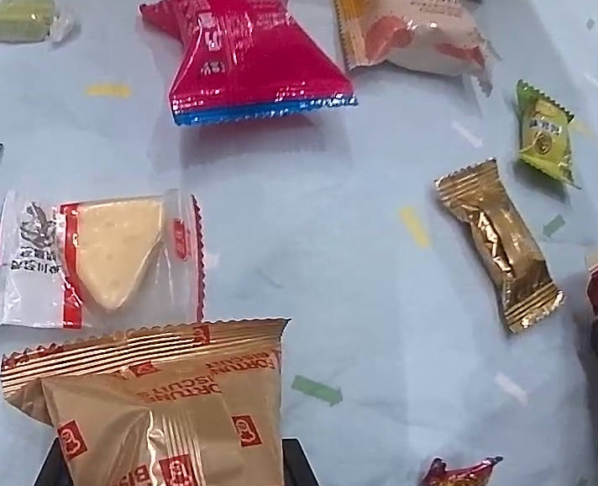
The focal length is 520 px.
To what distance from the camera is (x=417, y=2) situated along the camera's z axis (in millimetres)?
180

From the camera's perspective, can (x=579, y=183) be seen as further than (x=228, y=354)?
Yes

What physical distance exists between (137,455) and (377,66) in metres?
0.17

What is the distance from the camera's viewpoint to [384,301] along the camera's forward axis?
0.512ft

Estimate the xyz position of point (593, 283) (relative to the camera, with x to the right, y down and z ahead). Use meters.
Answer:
(0.112, 0.010, 0.171)

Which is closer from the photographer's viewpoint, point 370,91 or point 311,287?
point 311,287

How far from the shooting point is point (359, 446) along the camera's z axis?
137mm

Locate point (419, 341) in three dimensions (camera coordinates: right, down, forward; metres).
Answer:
(0.038, 0.029, 0.154)

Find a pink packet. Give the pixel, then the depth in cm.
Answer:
(240, 57), 14.5 cm

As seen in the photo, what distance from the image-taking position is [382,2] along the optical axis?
181mm

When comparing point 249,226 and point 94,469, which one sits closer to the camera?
point 94,469

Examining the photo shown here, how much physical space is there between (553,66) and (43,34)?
0.771ft

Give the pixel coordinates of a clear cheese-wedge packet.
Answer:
[97,263]

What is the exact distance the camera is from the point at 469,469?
0.13 m

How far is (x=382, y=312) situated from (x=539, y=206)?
0.288 feet

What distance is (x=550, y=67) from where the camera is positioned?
23.2cm

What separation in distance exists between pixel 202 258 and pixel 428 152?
93 mm

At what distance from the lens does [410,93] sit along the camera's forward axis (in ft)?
0.64

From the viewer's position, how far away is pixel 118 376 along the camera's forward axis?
0.317 ft
